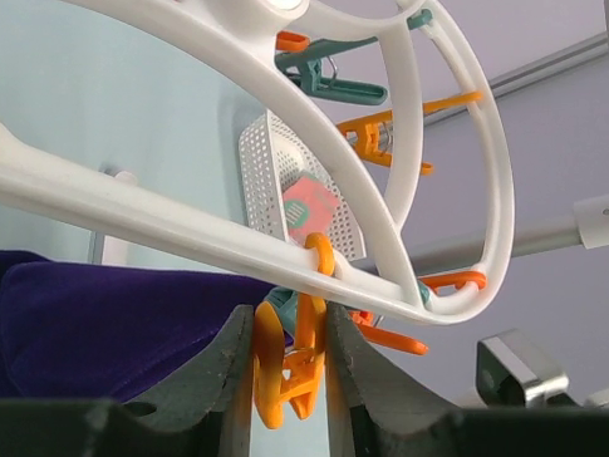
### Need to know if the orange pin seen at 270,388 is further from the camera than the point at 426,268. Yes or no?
No

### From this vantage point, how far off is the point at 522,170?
Approximately 80.7 cm

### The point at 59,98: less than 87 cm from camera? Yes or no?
Yes

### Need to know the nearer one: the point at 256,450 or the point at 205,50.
The point at 205,50

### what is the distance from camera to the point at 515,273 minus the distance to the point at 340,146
Approximately 65.1 cm

